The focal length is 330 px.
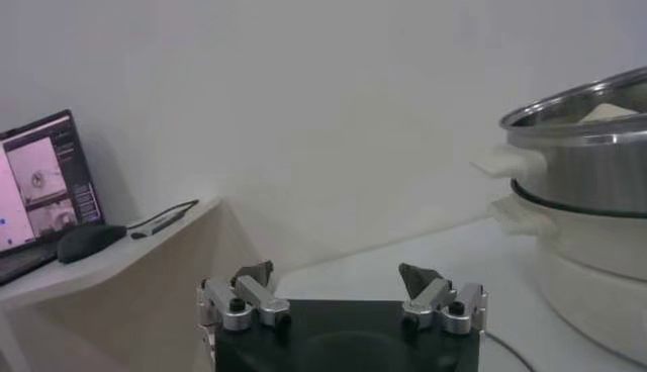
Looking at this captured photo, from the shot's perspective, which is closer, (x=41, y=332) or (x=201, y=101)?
(x=201, y=101)

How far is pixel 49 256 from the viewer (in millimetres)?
571

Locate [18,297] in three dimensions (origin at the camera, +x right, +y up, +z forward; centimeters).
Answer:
(-38.6, -13.8, 41.5)

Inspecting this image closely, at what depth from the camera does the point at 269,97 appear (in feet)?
2.177

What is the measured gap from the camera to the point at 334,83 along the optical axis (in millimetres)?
643

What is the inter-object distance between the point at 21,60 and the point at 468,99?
3.064 feet

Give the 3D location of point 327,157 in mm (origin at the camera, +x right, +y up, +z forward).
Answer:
(4, 61, 676)

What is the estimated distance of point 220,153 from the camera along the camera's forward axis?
70.1cm

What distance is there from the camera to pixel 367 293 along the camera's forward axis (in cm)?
54.9

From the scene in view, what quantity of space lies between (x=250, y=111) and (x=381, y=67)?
273 mm

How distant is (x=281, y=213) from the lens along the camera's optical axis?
2.341ft

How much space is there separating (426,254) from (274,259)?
1.073 ft

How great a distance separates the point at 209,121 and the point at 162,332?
21.10 inches

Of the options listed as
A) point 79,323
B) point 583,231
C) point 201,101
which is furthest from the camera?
point 79,323

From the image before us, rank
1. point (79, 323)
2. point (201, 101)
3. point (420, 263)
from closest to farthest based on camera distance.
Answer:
1. point (420, 263)
2. point (201, 101)
3. point (79, 323)

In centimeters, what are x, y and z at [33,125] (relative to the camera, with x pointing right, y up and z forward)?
(-61.6, 13.0, 69.6)

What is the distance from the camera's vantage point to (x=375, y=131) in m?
0.653

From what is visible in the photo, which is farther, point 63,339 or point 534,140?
point 63,339

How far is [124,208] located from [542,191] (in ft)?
2.631

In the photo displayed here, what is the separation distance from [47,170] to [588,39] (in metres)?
1.084

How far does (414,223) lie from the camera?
26.89 inches

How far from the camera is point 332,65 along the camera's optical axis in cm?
63.6

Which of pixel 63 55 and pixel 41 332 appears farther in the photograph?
pixel 41 332
